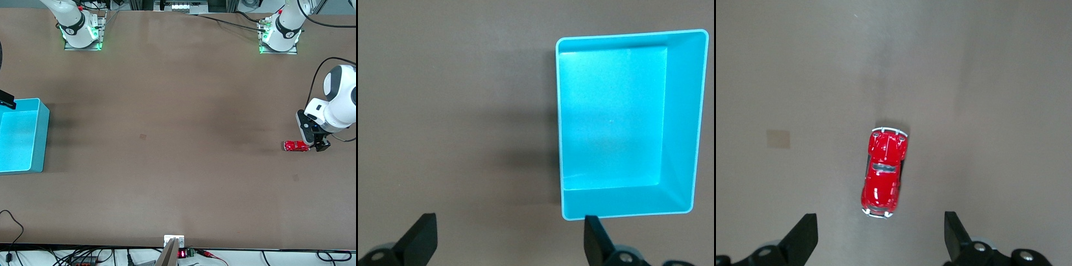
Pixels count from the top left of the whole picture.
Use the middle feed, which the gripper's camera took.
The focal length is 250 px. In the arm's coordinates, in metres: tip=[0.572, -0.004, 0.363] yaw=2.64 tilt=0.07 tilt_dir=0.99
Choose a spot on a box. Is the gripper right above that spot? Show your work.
Box: pixel (683, 129)
Where the gripper would land: (523, 126)
Gap right in the picture ≈ 0.296 m
Gap up in the picture ≈ 0.001 m
Picture right, in the arm's axes = (cos(yaw), sin(yaw)) = (cos(2.64), sin(2.64)) = (-0.877, 0.481)
Picture up, in the arm's axes = (-sin(yaw), cos(yaw)) = (-0.481, -0.877)
Move = gap right · picture right + gap up · picture up = 0.296 · (-0.877, 0.481) + 0.001 · (-0.481, -0.877) = (-0.260, 0.141) m
Goal = tip + move = (0.572, -0.004) + (-0.260, 0.141) = (0.312, 0.137) m
Length of the move = √((-0.260)² + 0.141²) = 0.296 m
Lined up (within 0.02 m)? 0.296 ≥ 0.02, so no
